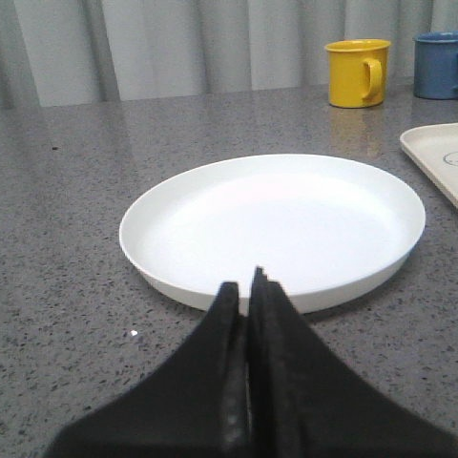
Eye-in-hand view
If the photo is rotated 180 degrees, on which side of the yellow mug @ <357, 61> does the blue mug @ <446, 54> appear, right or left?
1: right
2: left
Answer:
2
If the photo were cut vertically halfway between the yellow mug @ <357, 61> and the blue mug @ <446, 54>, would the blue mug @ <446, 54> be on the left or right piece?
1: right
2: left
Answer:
1
